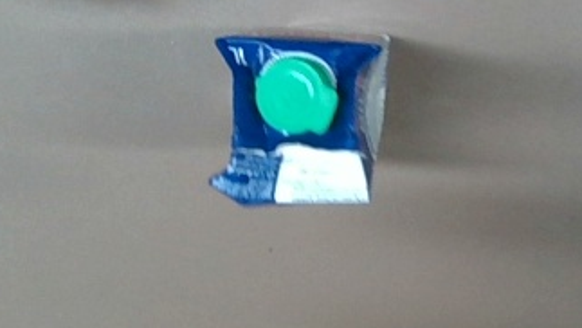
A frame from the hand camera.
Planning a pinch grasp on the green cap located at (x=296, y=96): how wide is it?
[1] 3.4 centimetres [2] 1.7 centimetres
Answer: [1] 3.4 centimetres
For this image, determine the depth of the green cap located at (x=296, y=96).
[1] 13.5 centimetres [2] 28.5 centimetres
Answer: [2] 28.5 centimetres
